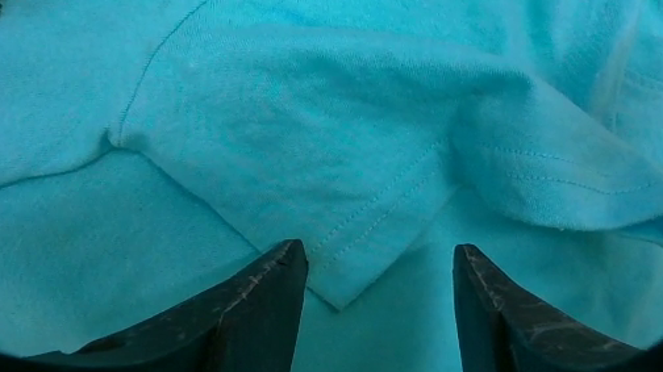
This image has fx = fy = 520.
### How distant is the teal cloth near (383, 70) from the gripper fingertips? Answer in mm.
approx. 52 mm

